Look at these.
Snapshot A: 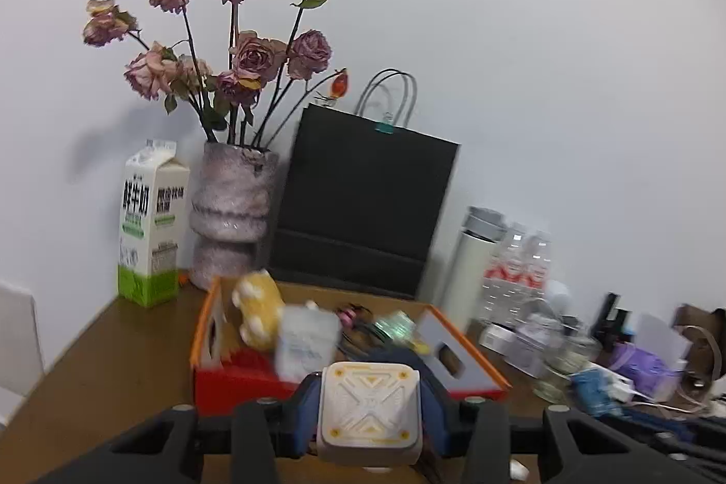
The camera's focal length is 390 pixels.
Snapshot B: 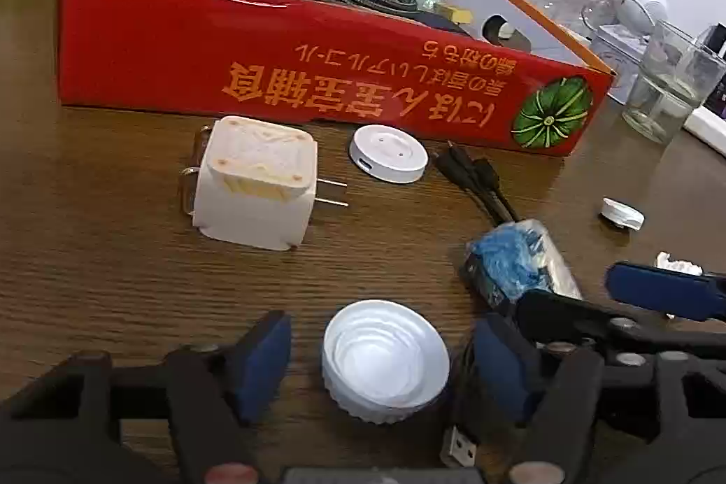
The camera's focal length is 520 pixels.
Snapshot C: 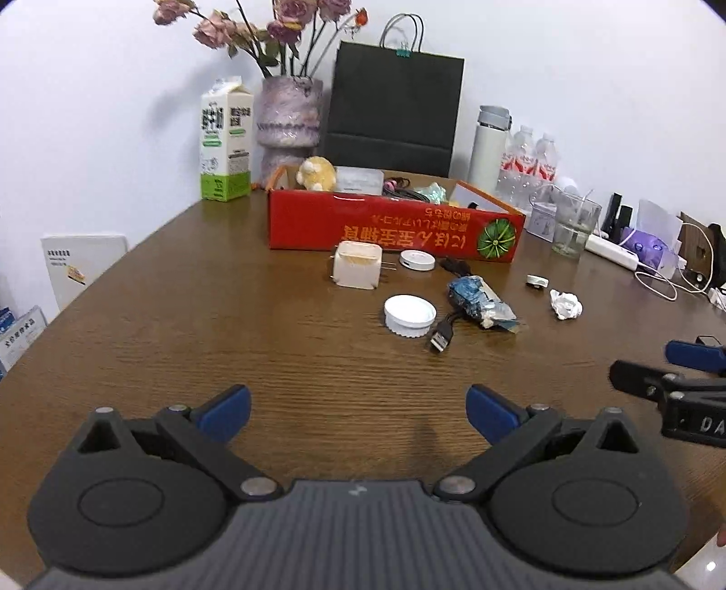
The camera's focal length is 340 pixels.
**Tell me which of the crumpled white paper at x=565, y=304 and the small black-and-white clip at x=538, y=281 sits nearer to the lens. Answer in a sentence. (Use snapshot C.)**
The crumpled white paper is the nearer one.

